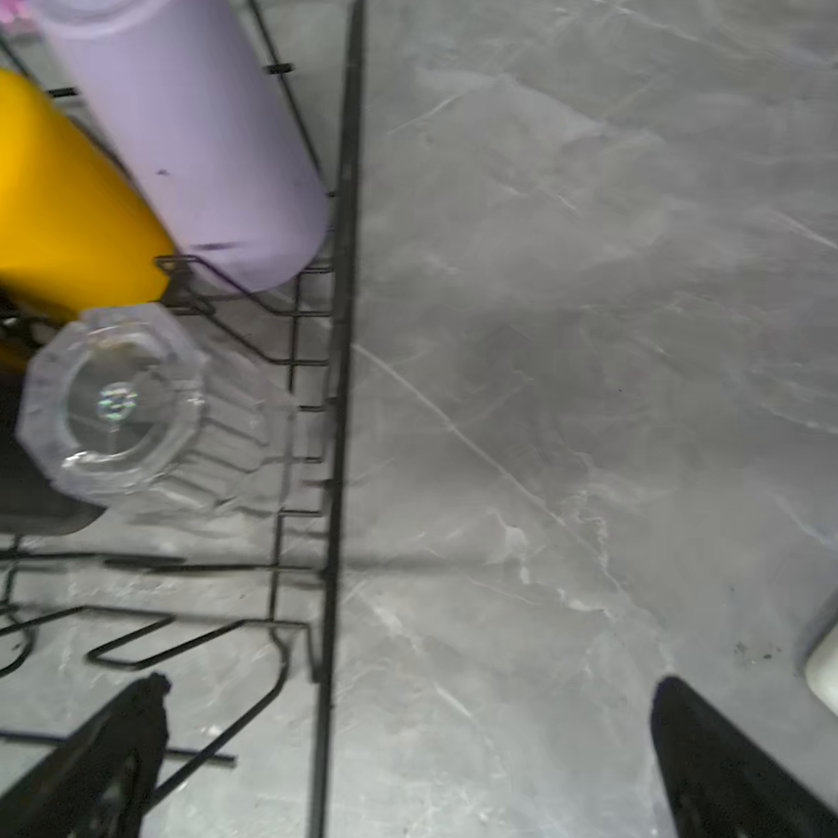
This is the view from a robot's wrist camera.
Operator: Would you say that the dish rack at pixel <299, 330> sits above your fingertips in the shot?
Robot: yes
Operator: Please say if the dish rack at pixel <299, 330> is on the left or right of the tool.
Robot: left
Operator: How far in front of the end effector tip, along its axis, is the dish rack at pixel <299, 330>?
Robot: 22.3 centimeters
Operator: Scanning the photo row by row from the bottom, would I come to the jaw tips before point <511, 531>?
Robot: yes
